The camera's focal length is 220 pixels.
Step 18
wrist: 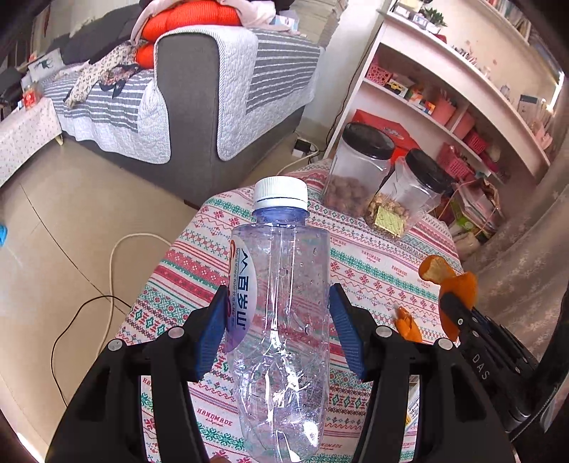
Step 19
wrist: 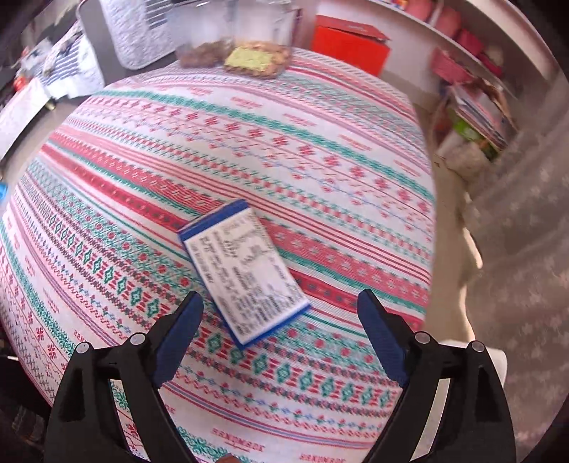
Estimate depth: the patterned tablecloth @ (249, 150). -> 20.3cm
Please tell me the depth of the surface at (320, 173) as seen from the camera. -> 20.1cm
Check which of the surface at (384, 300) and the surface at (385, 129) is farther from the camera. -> The surface at (385, 129)
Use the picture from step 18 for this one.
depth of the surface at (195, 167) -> 50.2cm
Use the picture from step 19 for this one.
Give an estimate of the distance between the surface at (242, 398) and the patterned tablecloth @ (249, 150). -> 21.4cm
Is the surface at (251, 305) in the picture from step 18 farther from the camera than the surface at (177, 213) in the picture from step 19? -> No
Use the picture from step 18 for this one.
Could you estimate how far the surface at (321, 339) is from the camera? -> 10.5cm
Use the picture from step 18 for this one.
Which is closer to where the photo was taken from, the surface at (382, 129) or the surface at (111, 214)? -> The surface at (111, 214)
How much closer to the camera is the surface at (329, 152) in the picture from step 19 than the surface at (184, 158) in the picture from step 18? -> 27.5cm
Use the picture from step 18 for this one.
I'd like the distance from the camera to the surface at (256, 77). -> 39.9cm
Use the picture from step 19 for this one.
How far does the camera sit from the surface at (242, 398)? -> 12.2cm
